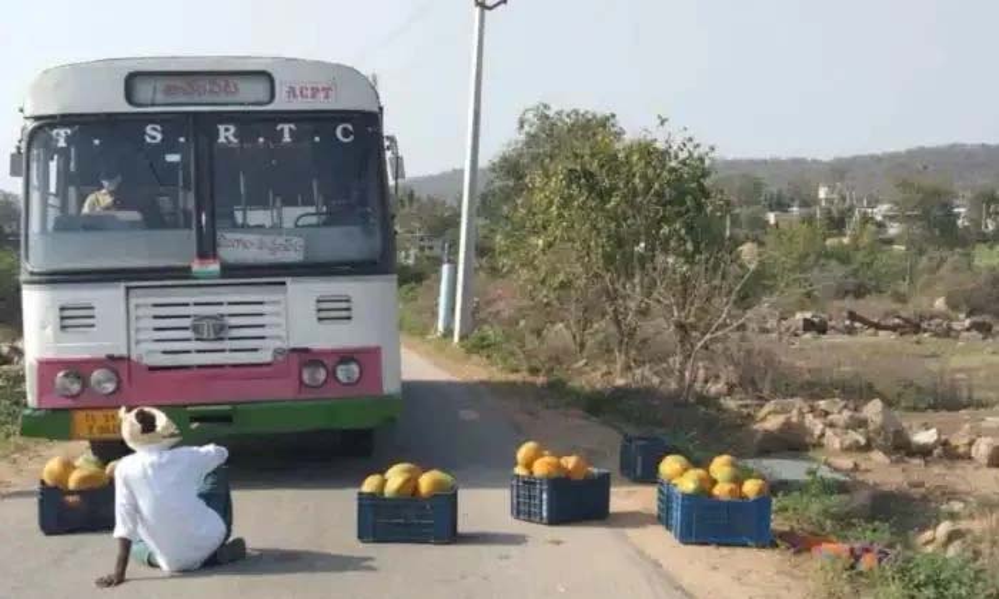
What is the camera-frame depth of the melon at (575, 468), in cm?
848.4
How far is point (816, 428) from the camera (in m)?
12.109
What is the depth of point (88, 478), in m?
8.266
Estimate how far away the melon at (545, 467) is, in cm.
842.2
